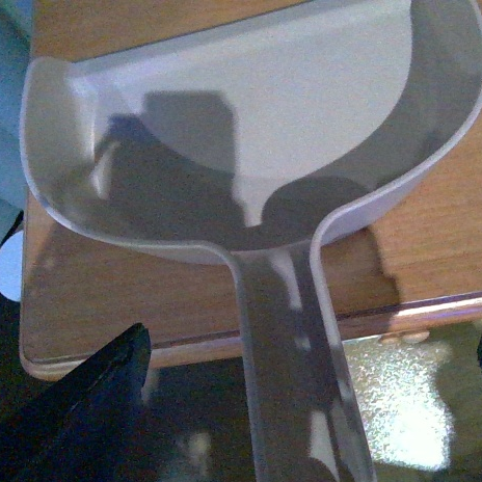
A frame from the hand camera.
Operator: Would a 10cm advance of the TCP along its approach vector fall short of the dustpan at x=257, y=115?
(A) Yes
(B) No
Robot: A
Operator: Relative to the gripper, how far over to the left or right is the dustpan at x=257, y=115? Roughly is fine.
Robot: 2cm to the left
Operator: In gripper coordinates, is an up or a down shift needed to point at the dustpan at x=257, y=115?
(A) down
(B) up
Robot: B
